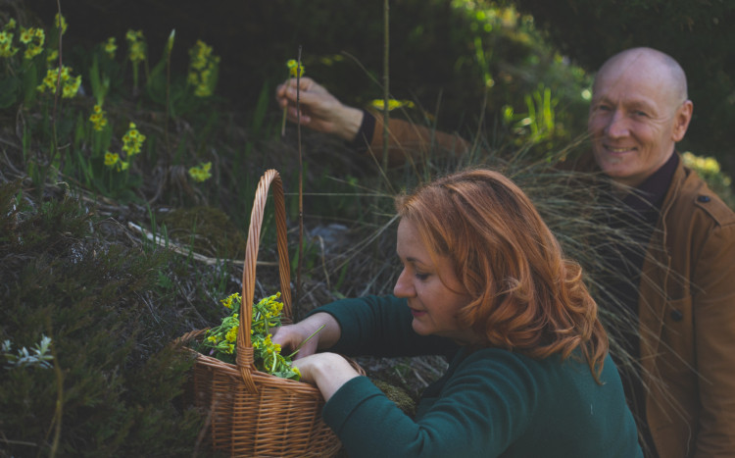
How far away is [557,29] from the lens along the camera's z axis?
371cm

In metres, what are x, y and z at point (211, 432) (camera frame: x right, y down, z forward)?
(-0.39, 0.50, 1.69)

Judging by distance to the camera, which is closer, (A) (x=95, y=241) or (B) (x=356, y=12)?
(A) (x=95, y=241)

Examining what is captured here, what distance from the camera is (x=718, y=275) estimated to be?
2648mm

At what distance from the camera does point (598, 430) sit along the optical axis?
168 centimetres

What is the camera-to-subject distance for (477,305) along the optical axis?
5.56 ft

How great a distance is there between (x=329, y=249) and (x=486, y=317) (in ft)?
5.19

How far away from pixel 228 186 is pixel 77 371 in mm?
2024

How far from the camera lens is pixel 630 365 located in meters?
2.70

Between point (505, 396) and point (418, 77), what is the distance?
3.36m

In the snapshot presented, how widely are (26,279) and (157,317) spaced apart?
495 mm

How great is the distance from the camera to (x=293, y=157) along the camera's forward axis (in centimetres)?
377

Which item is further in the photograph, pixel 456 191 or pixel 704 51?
pixel 704 51

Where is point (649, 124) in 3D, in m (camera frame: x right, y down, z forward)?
(1.25, -0.46, 3.03)

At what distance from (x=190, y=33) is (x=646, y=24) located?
97.7 inches

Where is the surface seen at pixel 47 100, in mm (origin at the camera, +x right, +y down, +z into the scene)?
(-1336, -536, 2861)

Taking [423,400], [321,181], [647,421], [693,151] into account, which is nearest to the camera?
[423,400]

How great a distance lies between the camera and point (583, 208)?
2.99 m

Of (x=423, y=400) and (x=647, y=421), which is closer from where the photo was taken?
(x=423, y=400)

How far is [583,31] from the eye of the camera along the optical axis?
364 cm

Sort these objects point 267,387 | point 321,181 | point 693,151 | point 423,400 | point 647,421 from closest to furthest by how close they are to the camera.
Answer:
point 267,387, point 423,400, point 647,421, point 321,181, point 693,151

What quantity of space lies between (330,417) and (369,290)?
59.6 inches

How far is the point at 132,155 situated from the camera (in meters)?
2.93
